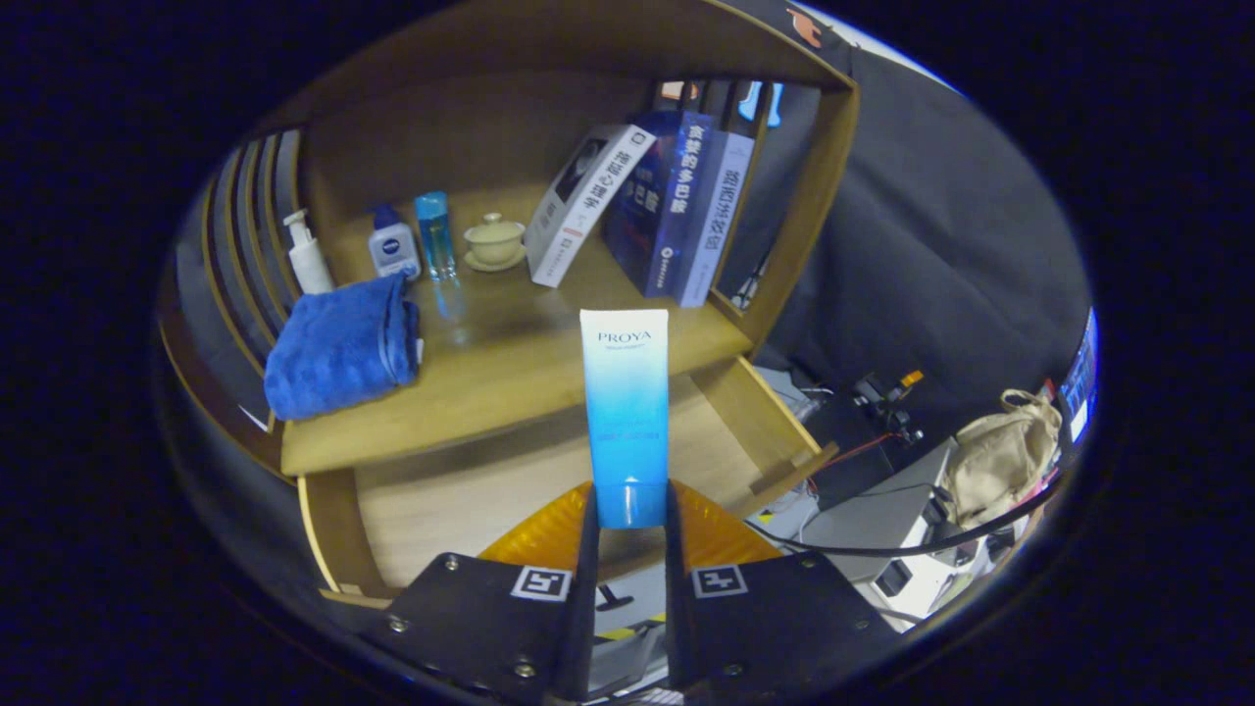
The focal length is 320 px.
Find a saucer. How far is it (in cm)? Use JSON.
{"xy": [509, 264], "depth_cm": 38.4}
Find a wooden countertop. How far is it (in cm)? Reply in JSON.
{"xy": [510, 373], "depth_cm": 27.4}
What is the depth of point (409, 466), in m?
0.282
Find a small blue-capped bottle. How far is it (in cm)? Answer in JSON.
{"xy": [394, 246], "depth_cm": 29.4}
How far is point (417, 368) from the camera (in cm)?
25.2
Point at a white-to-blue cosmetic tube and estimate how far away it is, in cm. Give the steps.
Location: (626, 412)
Endpoints: (589, 419), (668, 418)
Size in pixels = √((668 − 589)² + (419 − 418)²) = 79 px
Real size ≈ 3.5 cm
Depth = focal length × real size ÷ size in pixels = 320 × 3.5 ÷ 79 = 14.2 cm
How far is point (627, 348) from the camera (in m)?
0.135
